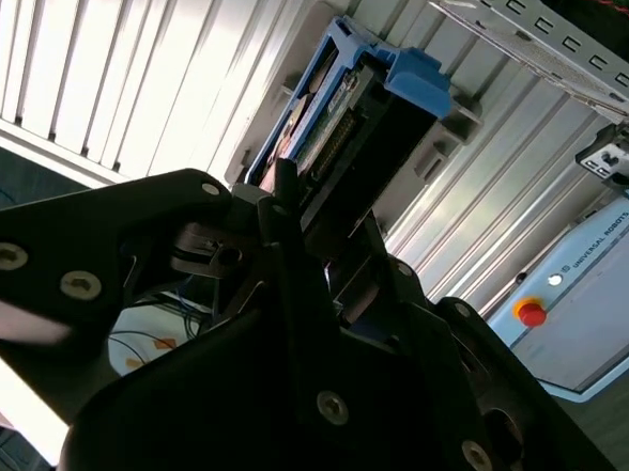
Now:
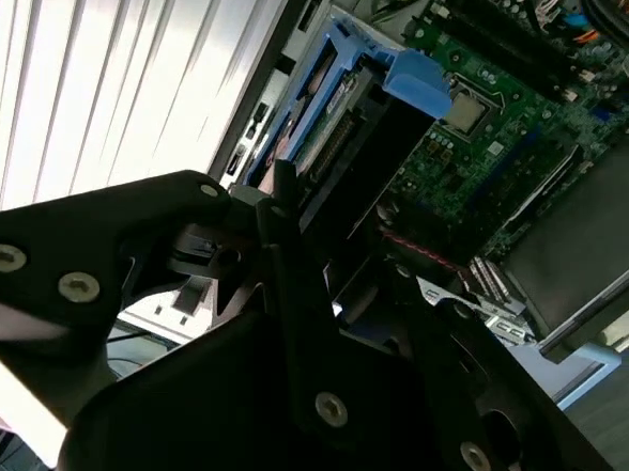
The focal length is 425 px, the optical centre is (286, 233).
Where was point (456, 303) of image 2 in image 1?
on the gripper
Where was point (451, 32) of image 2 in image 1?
out of view
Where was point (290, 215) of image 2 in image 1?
on the gripper
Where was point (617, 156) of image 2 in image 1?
out of view
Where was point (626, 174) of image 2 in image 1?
out of view
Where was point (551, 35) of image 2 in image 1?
out of view
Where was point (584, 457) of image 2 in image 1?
on the gripper
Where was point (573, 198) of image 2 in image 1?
out of view
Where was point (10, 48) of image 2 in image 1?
out of view
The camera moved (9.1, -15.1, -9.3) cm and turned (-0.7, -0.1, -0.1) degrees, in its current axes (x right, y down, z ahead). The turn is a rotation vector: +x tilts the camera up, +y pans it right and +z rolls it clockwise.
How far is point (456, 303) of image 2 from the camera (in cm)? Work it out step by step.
Same point in image 1: it moves with the camera, so can't triangulate
Estimated depth ≈ 12.3 cm
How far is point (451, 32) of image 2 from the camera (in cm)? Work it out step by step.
Same point in image 1: out of view, so can't triangulate
Estimated depth ≈ 38.8 cm
